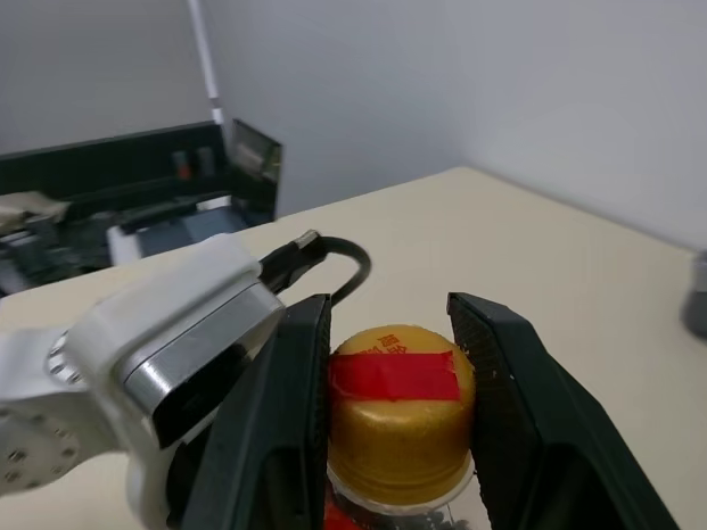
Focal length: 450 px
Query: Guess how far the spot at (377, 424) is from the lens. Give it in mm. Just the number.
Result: 73
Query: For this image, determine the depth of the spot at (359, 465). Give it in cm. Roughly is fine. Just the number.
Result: 8
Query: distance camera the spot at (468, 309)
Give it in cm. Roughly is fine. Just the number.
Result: 9
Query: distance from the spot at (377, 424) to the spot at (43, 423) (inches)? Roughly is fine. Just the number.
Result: 6
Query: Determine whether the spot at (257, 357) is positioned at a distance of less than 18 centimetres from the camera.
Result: yes
